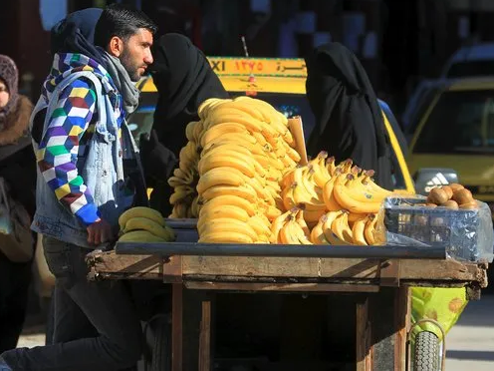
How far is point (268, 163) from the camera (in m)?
11.033
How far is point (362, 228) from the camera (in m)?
10.592
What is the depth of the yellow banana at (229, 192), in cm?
1045.5
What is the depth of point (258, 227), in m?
10.374
